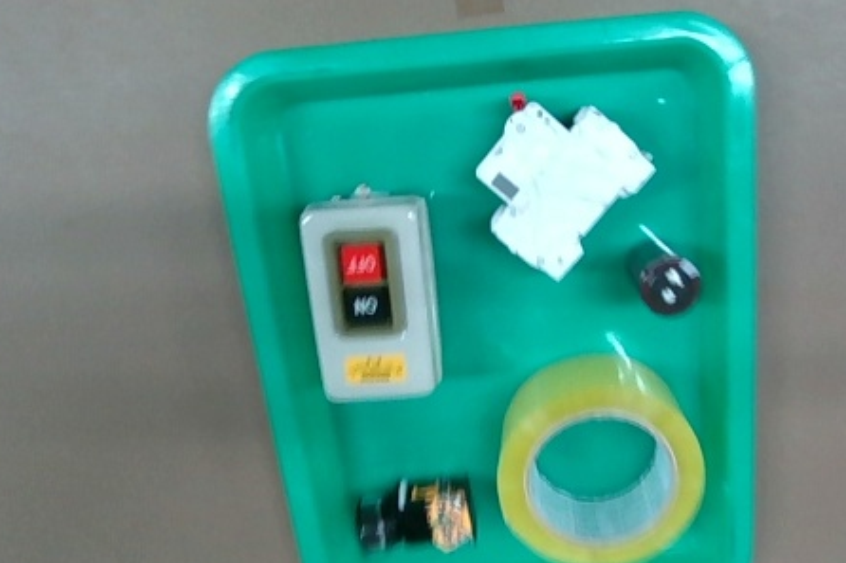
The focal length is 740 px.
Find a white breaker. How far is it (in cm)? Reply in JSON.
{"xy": [562, 188], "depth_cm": 35.7}
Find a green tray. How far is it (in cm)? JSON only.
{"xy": [270, 99], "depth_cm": 36.0}
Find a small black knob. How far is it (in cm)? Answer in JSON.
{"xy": [668, 281], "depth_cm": 35.8}
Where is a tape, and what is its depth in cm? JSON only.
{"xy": [598, 465], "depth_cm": 44.5}
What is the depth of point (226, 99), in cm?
34.7
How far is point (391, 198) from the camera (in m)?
0.361
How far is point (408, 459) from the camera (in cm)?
44.1
